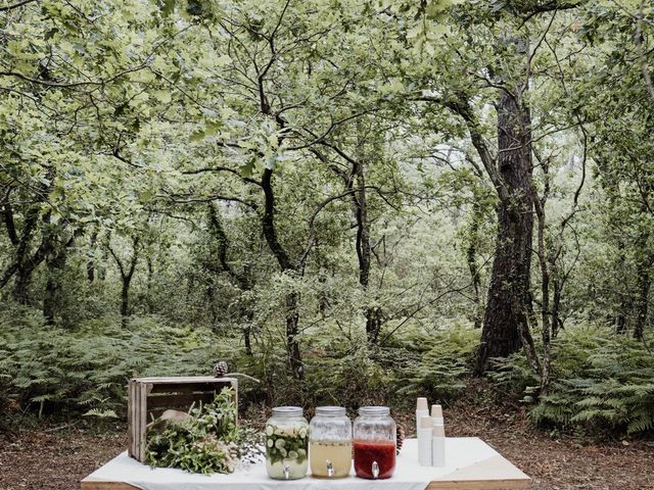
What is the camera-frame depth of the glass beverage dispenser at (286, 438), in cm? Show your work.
Edges: (286, 406), (286, 480)
Real size across the view ≈ 30.2 cm
Size in pixels = 480 - 406 = 74 px
Focal length ≈ 620 px
Depth = focal length * real size / size in pixels = 620 * 30.2 / 74 = 253.0 cm
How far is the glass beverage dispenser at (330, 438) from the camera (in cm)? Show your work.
Edges: (330, 406), (330, 478)
Real size across the view ≈ 29.7 cm
Size in pixels = 478 - 406 = 72 px
Depth = focal length * real size / size in pixels = 620 * 29.7 / 72 = 255.8 cm
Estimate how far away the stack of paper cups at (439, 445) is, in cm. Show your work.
Edges: (439, 424), (438, 467)
Real size across the view ≈ 19.2 cm
Size in pixels = sqrt((439 - 438)^2 + (467 - 424)^2) = 43 px
Depth = focal length * real size / size in pixels = 620 * 19.2 / 43 = 276.8 cm
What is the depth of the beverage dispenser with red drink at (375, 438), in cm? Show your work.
Edges: (375, 406), (374, 479)
Real size across the view ≈ 30.1 cm
Size in pixels = sqrt((375 - 374)^2 + (479 - 406)^2) = 73 px
Depth = focal length * real size / size in pixels = 620 * 30.1 / 73 = 255.6 cm
